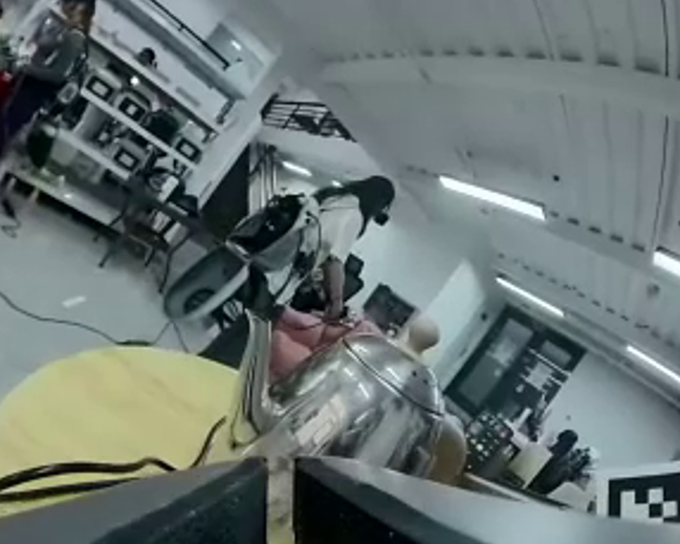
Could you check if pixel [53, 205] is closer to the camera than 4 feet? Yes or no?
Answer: No.
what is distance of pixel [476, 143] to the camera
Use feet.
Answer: 11.6
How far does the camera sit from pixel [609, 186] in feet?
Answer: 8.8
